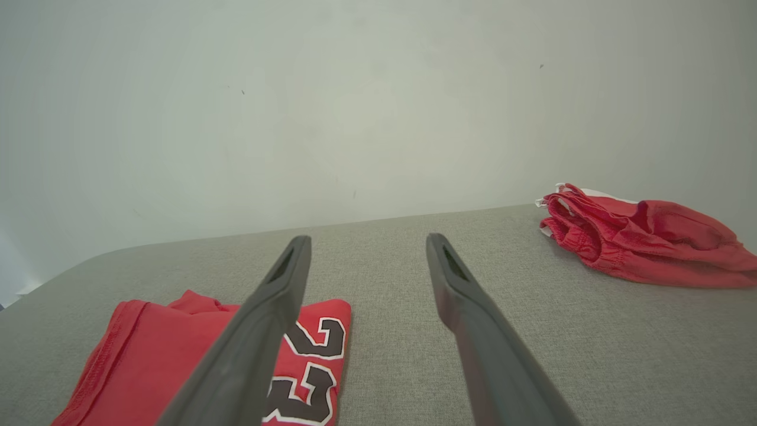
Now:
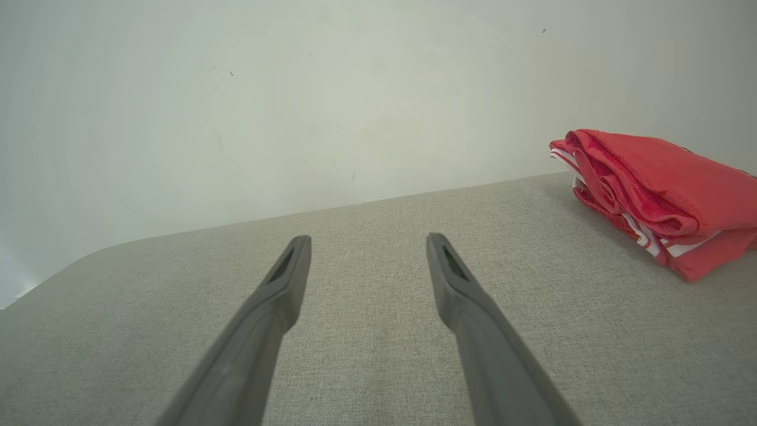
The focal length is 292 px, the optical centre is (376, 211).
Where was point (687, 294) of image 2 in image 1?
[657, 331]
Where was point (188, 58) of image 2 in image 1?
[203, 75]
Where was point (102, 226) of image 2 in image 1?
[107, 229]
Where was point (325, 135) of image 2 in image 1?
[329, 154]
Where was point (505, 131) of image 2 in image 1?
[501, 158]
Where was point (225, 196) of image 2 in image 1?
[229, 206]
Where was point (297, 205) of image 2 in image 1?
[298, 219]
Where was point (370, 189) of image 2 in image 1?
[369, 207]
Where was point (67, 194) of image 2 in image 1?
[76, 196]
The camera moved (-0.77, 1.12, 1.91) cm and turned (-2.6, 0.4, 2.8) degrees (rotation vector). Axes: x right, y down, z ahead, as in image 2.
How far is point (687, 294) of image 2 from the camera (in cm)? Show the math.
Same point in image 1: (657, 331)
Lens distortion: too large to triangulate
Estimated depth ~ 20.8 cm
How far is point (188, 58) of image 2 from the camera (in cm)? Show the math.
Same point in image 1: (203, 75)
Lens distortion: small
Corrected for the turn = (203, 75) rotated by (2.6, -0.4, -2.8) degrees = (189, 67)
Shift in y = 67 - 58 = 9 px, too small to triangulate
Estimated depth ~ 55.2 cm
